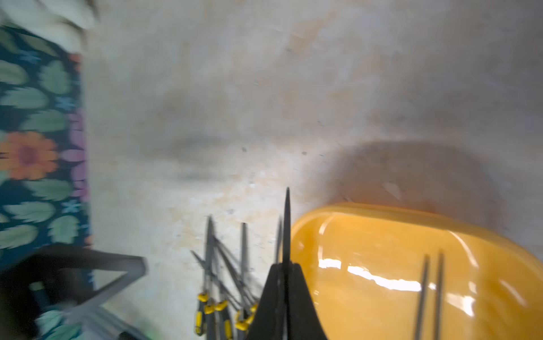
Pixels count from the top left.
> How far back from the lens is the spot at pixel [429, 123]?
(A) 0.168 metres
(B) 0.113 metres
A
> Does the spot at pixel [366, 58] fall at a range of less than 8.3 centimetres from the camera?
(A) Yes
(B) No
B
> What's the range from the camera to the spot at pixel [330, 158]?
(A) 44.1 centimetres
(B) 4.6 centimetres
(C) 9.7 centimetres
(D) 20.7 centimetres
D
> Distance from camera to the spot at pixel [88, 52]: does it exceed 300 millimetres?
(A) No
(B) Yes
B
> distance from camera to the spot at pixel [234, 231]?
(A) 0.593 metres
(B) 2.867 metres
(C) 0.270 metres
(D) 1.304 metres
C
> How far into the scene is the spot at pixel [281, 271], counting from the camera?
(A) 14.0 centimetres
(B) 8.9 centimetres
B
